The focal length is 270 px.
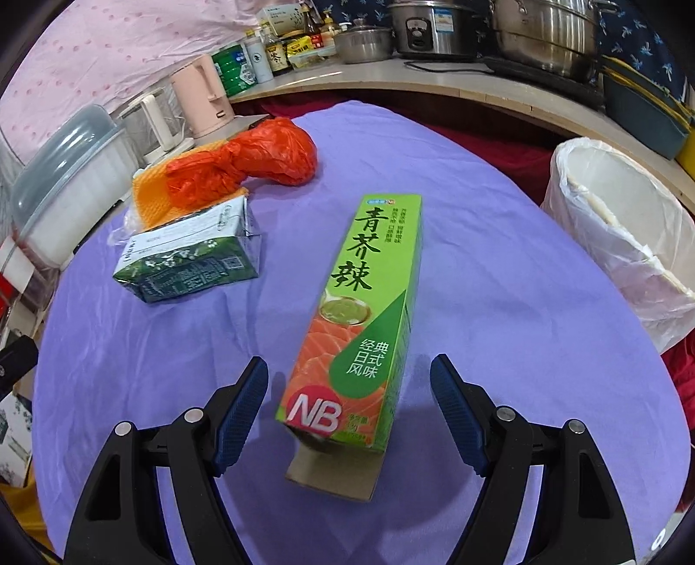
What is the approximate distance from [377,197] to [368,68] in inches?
22.55

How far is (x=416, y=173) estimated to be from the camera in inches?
8.83

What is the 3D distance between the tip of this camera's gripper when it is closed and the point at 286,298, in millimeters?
63

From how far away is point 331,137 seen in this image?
300mm

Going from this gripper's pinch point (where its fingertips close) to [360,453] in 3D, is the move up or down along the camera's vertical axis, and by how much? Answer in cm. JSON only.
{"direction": "down", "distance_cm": 3.0}

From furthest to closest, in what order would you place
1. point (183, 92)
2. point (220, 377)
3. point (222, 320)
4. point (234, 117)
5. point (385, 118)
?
point (234, 117) > point (183, 92) > point (385, 118) > point (222, 320) > point (220, 377)

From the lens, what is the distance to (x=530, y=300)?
136 millimetres

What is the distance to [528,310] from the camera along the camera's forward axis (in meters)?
0.133

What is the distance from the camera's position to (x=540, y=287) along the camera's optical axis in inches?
5.48

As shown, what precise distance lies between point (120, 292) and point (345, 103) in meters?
0.440

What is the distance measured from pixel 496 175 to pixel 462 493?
0.254 m

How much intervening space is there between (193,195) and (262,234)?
0.095 meters

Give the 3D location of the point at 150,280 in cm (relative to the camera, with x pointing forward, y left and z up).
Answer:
(15.8, 14.6, 0.9)

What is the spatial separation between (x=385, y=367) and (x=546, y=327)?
4.04 inches

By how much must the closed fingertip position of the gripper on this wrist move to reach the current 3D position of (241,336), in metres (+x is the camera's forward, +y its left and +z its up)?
(0.024, 0.067, 0.010)

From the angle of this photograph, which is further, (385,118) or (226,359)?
(385,118)

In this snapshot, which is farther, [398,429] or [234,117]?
[234,117]

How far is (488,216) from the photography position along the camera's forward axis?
181 mm

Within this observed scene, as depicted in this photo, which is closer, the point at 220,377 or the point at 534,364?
the point at 534,364

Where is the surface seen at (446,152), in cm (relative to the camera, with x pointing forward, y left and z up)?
(24.3, -10.1, 14.6)

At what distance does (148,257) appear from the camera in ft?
0.506

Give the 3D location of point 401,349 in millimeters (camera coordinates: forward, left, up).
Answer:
(115, -23, -25)

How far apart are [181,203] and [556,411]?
1.112 feet

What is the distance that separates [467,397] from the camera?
0.080 m

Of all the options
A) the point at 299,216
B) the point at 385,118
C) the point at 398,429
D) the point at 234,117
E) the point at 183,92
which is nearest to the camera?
the point at 398,429

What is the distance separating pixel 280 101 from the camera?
0.563 m

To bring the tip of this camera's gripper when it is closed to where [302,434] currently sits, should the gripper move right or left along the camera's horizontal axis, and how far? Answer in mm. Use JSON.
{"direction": "left", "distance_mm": 21}
